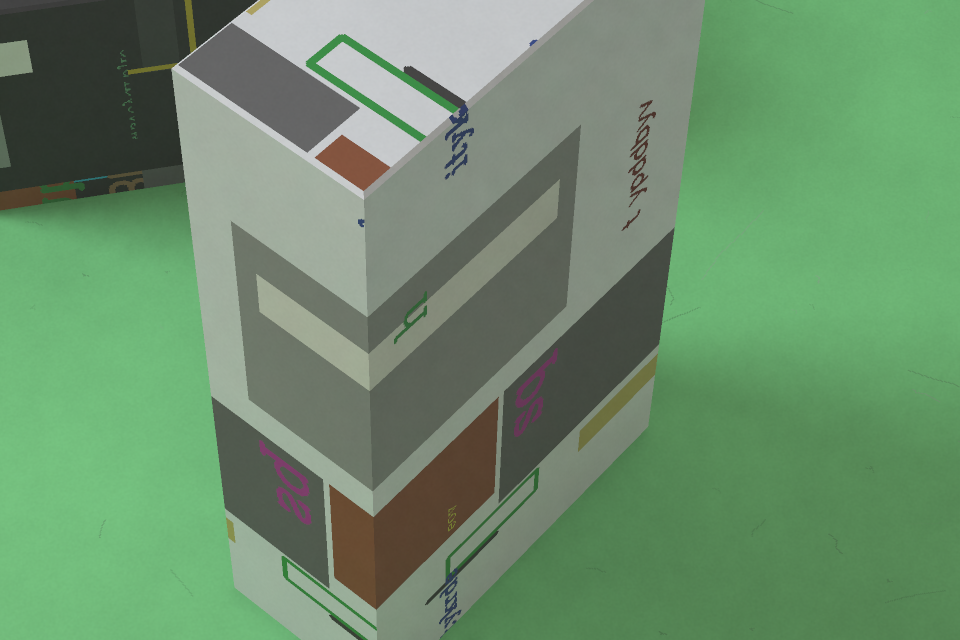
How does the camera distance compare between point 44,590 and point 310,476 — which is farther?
point 44,590

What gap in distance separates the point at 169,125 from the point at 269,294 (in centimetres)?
16.4

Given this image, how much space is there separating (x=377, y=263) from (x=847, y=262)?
217 mm

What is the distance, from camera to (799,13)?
63.1cm

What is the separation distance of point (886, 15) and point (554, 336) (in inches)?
7.91

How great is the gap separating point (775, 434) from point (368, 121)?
19.6cm

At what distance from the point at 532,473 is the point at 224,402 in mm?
76

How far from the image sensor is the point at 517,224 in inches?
16.88

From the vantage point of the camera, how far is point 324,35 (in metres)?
0.396

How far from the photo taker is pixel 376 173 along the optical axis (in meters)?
0.378

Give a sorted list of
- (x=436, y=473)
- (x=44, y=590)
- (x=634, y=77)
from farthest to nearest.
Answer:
(x=44, y=590) → (x=436, y=473) → (x=634, y=77)

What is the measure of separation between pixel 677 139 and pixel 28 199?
0.618 ft

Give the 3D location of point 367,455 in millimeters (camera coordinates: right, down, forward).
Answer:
(-20, 24, 435)

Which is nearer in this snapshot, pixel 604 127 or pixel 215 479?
pixel 604 127

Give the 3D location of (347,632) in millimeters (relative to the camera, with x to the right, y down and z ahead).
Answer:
(-27, 64, 496)

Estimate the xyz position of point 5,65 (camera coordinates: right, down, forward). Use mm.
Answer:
(-107, -58, 547)

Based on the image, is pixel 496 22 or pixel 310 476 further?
pixel 310 476

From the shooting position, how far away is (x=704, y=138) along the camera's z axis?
1.985 ft

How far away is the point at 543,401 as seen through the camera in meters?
0.488

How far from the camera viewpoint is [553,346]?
47.6cm

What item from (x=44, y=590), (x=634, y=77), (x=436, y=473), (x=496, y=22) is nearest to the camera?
(x=496, y=22)

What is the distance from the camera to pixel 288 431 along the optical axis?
1.482 ft

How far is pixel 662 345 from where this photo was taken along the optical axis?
566 millimetres
